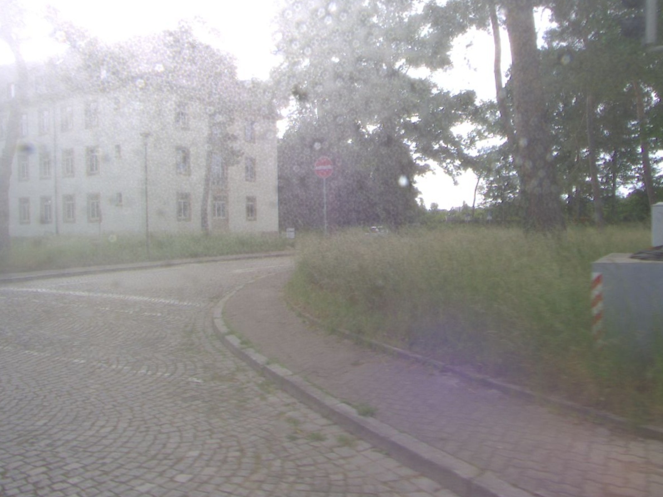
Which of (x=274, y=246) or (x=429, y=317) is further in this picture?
(x=274, y=246)

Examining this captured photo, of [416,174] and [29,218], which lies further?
[29,218]

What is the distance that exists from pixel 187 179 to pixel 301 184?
1414 inches

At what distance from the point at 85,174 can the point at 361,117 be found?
31501 millimetres

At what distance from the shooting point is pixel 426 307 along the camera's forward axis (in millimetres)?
6643

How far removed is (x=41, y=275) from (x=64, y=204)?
96.9 feet

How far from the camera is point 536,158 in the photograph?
35.4 ft

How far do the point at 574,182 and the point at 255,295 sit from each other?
37624 mm

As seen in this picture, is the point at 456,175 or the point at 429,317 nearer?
the point at 429,317

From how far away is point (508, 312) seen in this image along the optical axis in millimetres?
5004

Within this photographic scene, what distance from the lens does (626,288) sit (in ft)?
13.8

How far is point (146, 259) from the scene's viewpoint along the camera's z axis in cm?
2439

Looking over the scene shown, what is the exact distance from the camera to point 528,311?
472 cm

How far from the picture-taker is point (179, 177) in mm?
43729

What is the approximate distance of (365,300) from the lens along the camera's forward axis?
778 cm

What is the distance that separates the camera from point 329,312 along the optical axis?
320 inches

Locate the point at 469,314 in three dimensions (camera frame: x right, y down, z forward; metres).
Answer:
(1.48, 0.69, 5.82)

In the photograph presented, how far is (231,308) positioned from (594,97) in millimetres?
7143

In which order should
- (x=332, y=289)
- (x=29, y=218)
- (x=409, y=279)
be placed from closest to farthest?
(x=409, y=279), (x=332, y=289), (x=29, y=218)

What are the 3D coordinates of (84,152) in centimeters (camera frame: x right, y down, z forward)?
(-1930, -725, 4384)

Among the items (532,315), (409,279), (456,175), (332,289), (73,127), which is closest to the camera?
(532,315)

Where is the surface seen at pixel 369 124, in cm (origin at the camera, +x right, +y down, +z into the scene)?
(139, -442, 2001)

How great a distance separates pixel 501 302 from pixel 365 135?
14.5 metres
